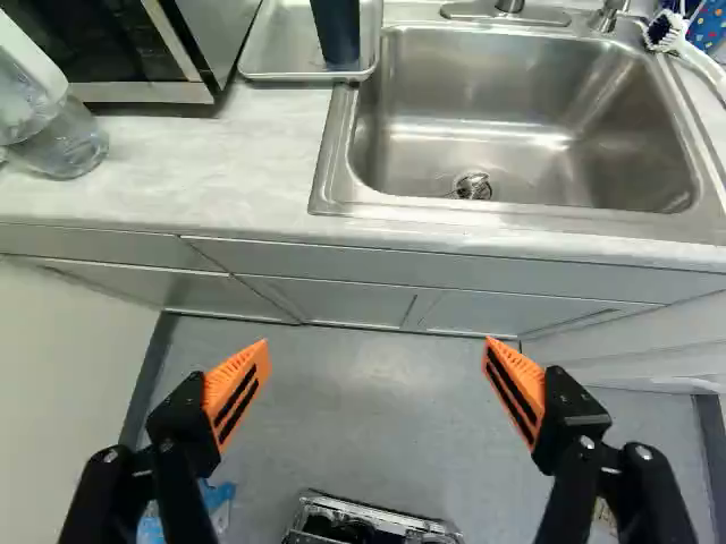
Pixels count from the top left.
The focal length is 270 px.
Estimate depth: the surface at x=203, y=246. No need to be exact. about 43 centimetres
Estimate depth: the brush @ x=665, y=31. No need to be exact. about 46 centimetres
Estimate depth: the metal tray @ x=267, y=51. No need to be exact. about 48 centimetres
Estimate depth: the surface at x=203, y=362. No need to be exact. about 111 centimetres
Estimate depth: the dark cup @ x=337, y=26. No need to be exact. about 43 centimetres
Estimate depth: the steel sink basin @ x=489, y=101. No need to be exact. about 63 centimetres
